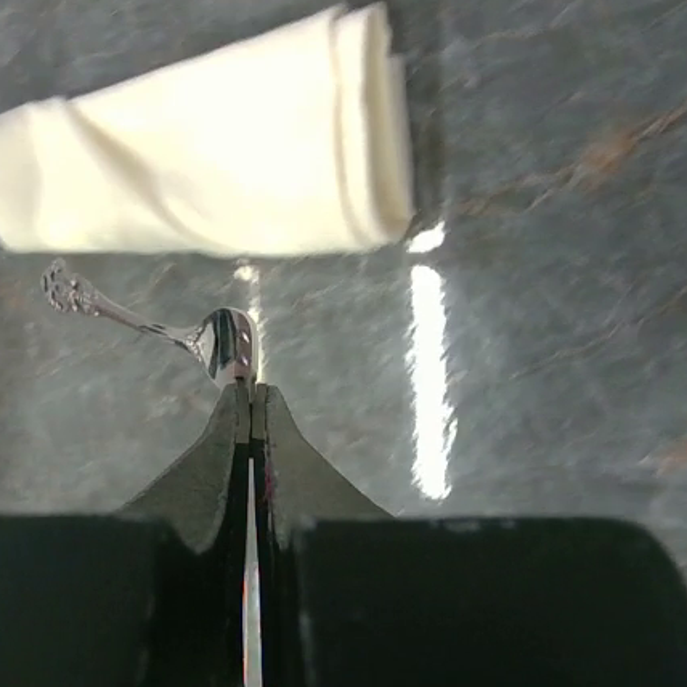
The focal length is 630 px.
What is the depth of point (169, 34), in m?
0.299
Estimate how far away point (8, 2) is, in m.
0.366
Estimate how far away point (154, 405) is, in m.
0.361
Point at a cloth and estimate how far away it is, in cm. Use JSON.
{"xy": [259, 146], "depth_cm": 24.8}
